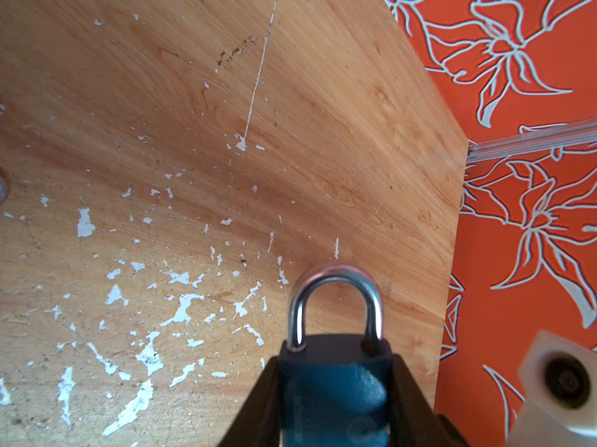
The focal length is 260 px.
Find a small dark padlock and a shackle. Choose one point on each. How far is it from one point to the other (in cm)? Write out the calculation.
Small dark padlock: at (335, 375), depth ≈ 8.0 cm
Shackle: at (350, 275), depth ≈ 8.1 cm
Gap across the image ≈ 2.9 cm
Depth gap = 8.1 - 8.0 = 0.1 cm
Straight-line distance = √(gap across the image² + depth gap²) = √(2.9² + 0.1²) = 2.9 cm
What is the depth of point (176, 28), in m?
0.231
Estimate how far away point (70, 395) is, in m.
0.182
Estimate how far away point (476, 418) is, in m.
0.549
